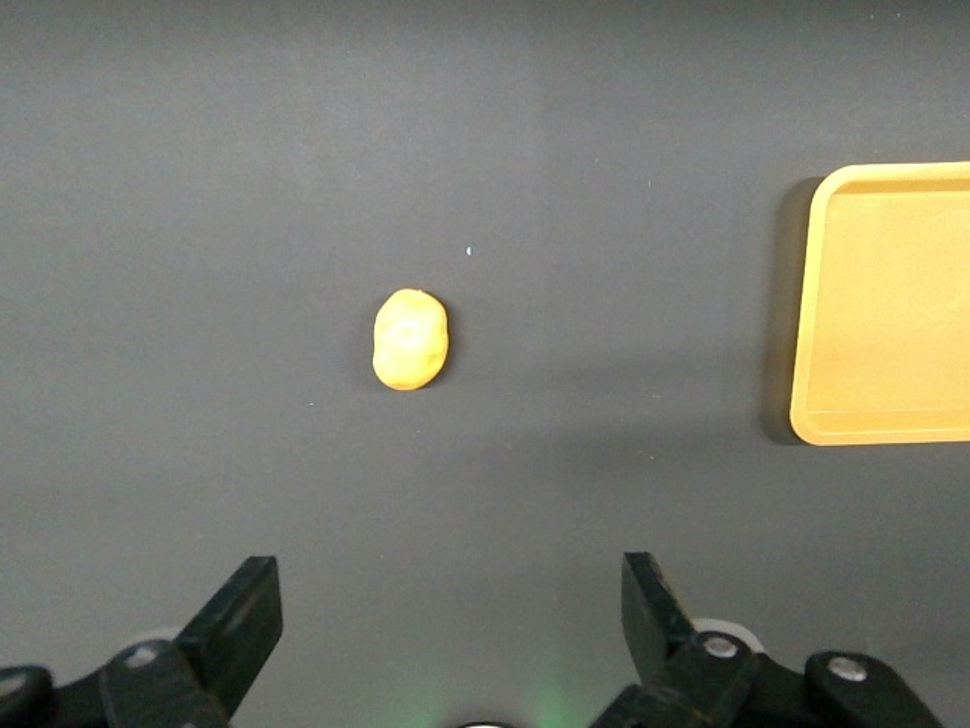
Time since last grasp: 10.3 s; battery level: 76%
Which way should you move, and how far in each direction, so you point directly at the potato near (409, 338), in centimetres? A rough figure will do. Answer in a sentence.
The offset is 6 cm left and 6 cm up.
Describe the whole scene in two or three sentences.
A small, rounded, lumpy yellow object sits on a plain dark grey surface. To its right, a yellow tray with rounded corners is partly cut off by the edge of the photo. Two black gripper fingers reach in from the bottom.
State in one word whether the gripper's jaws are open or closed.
Open
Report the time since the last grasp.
10.3 s
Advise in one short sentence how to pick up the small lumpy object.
Close the fingers gently around its sides and lift it straight up.
